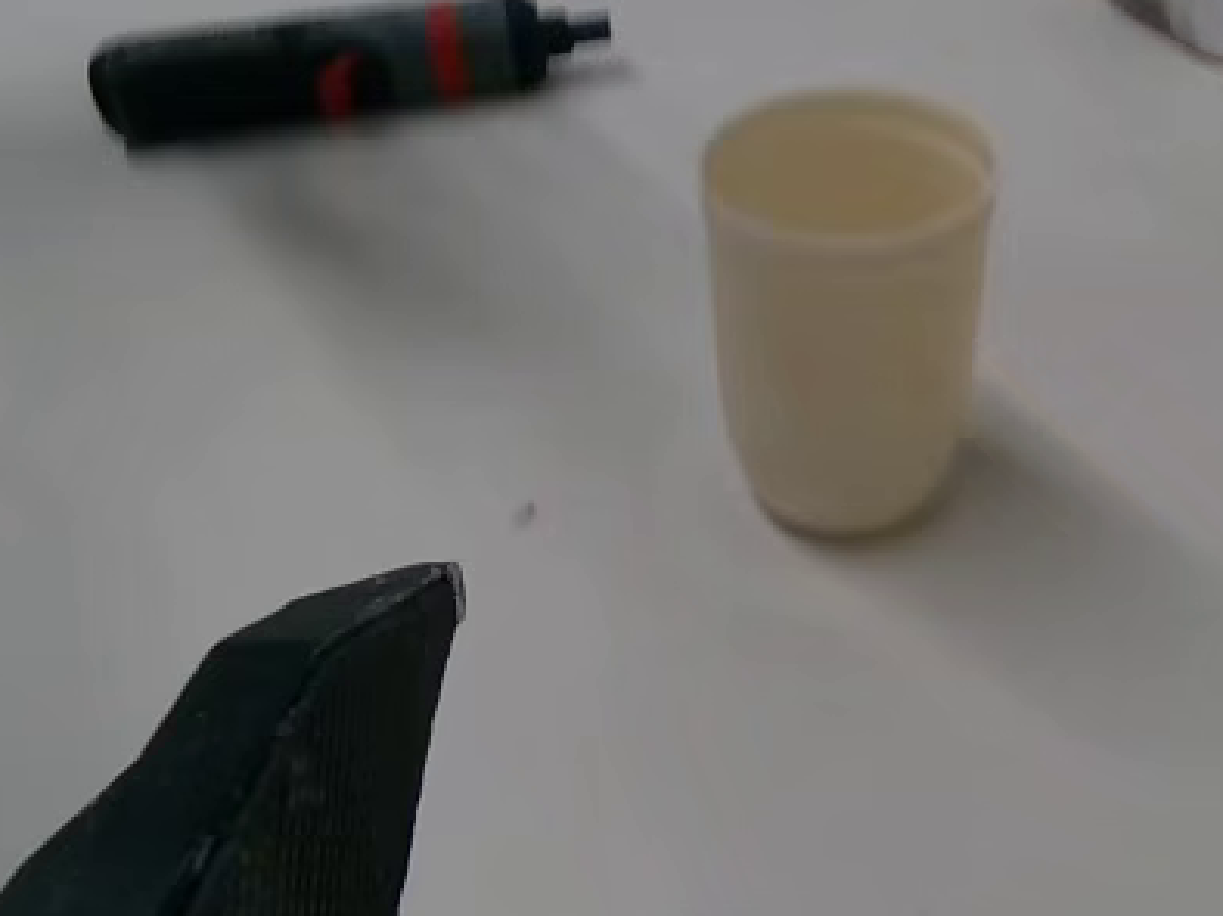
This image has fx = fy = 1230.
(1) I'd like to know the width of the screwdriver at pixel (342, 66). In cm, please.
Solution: Something like 3.4 cm.
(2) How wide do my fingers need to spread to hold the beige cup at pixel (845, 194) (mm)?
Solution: 53 mm, roughly.
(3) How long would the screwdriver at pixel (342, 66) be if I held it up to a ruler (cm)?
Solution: That's around 17.3 cm.
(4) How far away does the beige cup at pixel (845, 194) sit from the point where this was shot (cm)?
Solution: The depth is 25.8 cm.
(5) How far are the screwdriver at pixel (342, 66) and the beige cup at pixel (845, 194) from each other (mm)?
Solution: Estimated: 233 mm.
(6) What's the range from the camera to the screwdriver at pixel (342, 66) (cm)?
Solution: Depth: 41.0 cm.
